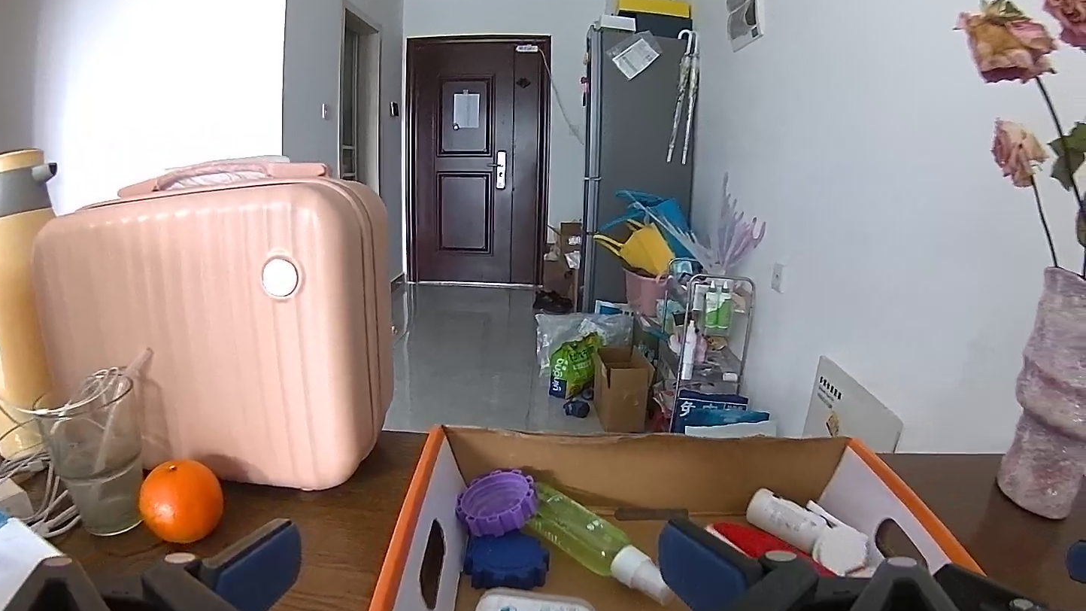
breadth of the purple toothed cap at 499,503 (centimeters) ... 5.2
depth to the pink case at 273,391 (centimeters) ... 37.9
Euclidean the purple toothed cap at 499,503–the pink case at 273,391 (centimeters) ... 17.5
